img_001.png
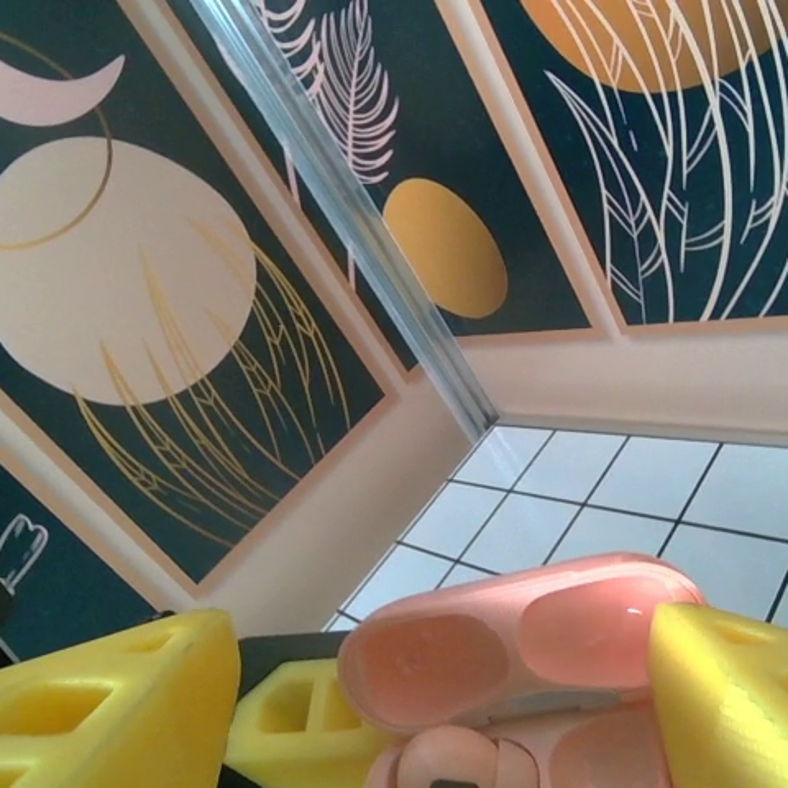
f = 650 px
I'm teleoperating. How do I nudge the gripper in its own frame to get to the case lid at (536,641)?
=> right: 0.015 meters; down: 0.008 meters; forward: 0.007 meters
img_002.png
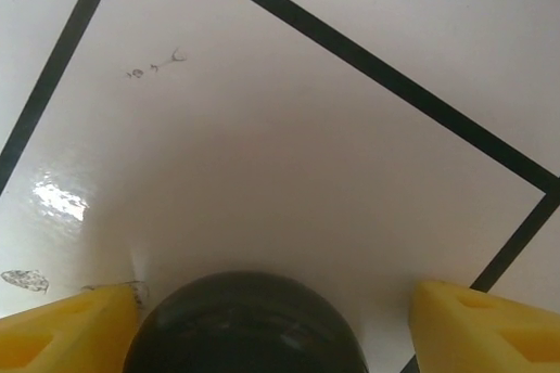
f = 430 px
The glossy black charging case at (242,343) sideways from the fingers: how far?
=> left: 0.006 meters
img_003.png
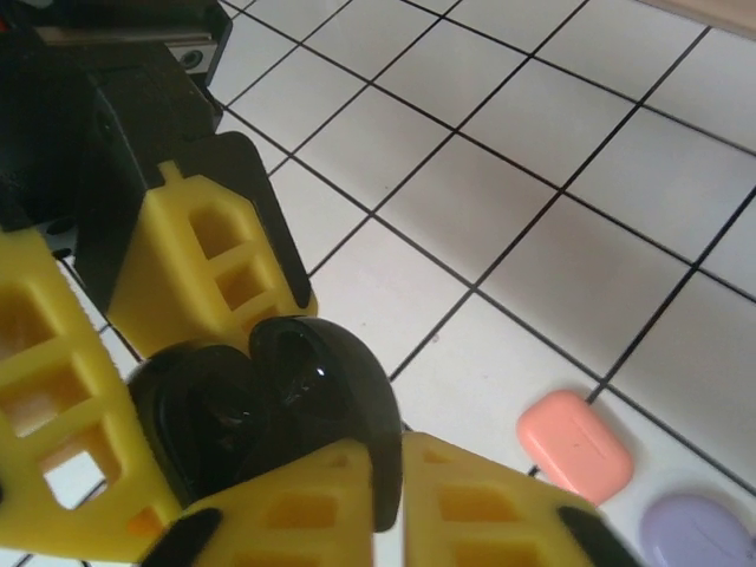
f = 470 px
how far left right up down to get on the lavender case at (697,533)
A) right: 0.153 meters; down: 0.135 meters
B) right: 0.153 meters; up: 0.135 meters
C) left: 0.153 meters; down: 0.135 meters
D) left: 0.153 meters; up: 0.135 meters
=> A
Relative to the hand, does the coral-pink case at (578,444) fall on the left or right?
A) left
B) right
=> B
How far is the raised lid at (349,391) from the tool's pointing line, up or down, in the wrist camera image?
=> up: 0.019 meters
